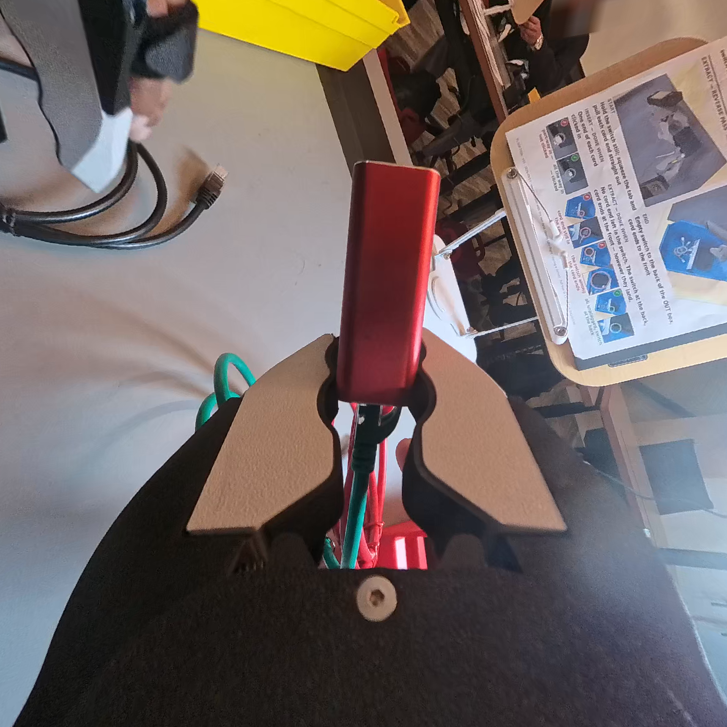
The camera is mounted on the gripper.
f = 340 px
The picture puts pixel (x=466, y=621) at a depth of 4.7 cm.
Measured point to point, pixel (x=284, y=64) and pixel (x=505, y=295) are 222.3 cm apart.
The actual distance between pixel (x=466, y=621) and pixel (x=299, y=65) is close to 53.8 cm.
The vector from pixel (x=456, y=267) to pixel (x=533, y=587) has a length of 205.1 cm.
